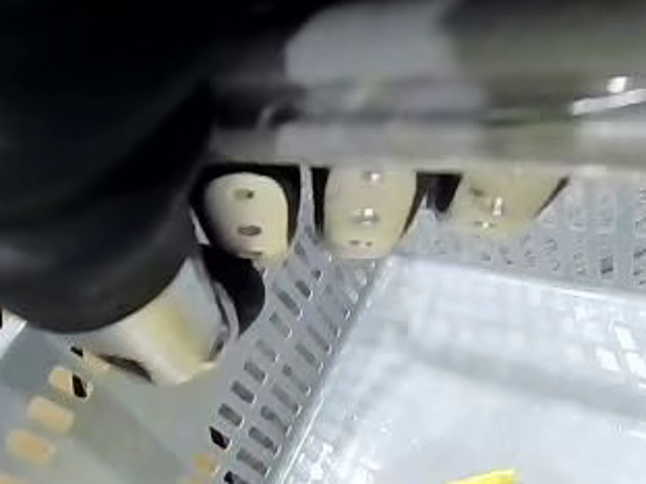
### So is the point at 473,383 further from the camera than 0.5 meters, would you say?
No

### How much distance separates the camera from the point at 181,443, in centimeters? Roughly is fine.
About 26 centimeters.

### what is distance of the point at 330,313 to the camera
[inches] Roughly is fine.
About 13 inches from the camera.

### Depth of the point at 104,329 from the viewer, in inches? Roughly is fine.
It's about 3 inches away.

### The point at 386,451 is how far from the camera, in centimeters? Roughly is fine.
Close to 32 centimeters.

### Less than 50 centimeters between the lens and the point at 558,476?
Yes

